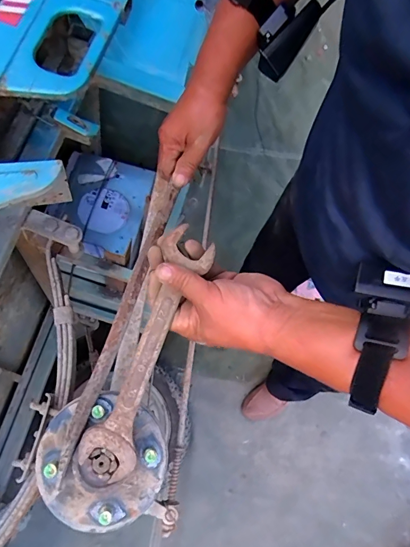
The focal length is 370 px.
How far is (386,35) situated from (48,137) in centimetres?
50.1

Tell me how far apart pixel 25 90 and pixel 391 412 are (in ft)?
1.707

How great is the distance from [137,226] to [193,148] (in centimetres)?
38.2

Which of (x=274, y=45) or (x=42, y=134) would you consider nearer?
(x=274, y=45)

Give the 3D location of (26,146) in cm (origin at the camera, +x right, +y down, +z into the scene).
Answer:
(-27.7, -19.4, 56.1)

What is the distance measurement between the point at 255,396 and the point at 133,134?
0.826 m

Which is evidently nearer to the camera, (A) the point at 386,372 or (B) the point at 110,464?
(A) the point at 386,372

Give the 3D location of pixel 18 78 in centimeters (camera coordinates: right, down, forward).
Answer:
(-23.2, -23.9, 45.5)

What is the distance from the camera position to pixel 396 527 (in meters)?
1.071

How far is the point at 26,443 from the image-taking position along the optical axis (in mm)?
919

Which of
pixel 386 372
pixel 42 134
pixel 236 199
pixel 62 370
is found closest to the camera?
pixel 386 372

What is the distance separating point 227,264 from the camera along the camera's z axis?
1.304m

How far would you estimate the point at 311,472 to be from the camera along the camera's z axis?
1107 millimetres

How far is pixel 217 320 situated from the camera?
1.105 feet

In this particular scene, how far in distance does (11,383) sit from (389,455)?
1.182 metres

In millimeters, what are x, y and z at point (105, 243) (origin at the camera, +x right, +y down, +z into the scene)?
(-215, -61, 772)

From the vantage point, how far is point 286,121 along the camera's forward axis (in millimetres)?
1600

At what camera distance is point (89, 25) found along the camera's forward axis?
63.1 centimetres

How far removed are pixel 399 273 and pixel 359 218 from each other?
5.6 centimetres

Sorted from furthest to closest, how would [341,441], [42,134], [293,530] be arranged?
[341,441] > [293,530] > [42,134]

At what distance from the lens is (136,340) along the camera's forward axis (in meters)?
0.512

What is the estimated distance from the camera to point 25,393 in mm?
957
